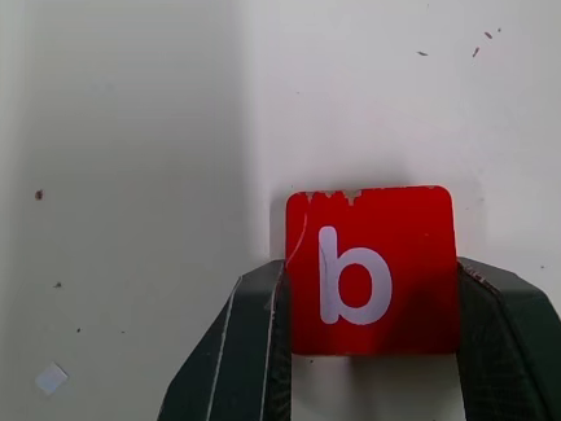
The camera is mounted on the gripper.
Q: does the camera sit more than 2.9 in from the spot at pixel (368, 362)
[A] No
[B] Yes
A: [B] Yes
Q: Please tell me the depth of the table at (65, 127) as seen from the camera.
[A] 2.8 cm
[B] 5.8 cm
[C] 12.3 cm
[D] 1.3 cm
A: [C] 12.3 cm
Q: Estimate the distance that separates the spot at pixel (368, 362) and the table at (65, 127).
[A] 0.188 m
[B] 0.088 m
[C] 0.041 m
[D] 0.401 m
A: [B] 0.088 m
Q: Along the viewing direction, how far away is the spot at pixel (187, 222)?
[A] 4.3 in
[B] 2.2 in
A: [A] 4.3 in
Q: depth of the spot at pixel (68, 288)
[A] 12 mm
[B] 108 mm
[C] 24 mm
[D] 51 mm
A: [B] 108 mm
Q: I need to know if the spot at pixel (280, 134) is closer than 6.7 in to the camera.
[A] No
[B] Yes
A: [B] Yes
